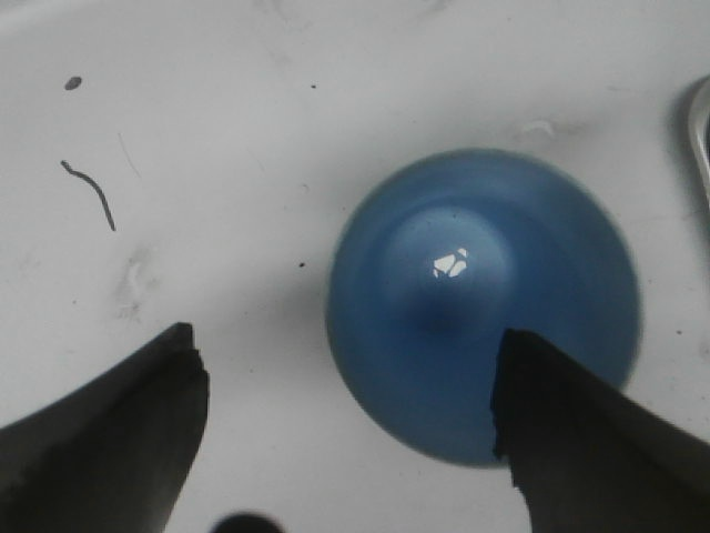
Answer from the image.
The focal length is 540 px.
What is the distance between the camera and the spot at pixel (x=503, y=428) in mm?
118
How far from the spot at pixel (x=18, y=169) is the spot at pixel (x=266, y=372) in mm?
130
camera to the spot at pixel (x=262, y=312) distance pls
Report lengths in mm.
216
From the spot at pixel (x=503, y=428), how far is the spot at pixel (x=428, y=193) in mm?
106
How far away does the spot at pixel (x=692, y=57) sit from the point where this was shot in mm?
205
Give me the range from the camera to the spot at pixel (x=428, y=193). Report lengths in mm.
206
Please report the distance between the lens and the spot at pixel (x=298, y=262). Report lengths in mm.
215
